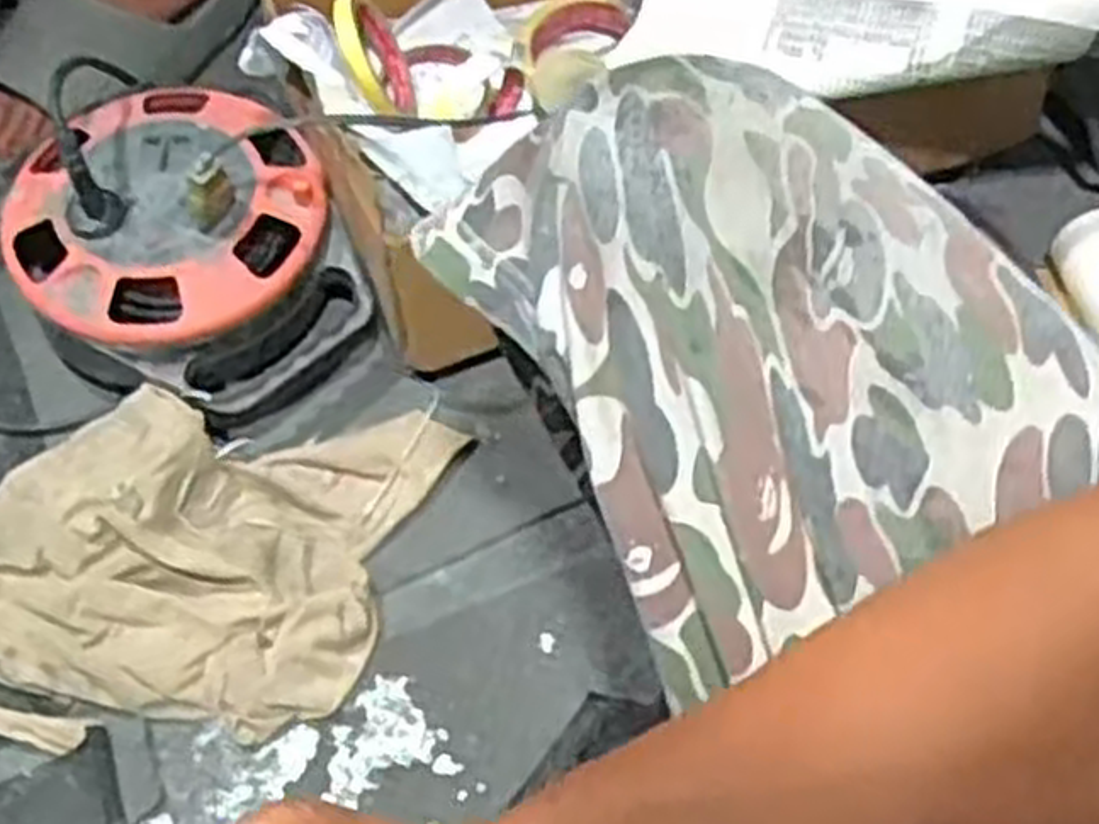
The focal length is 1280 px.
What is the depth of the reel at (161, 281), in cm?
81.1
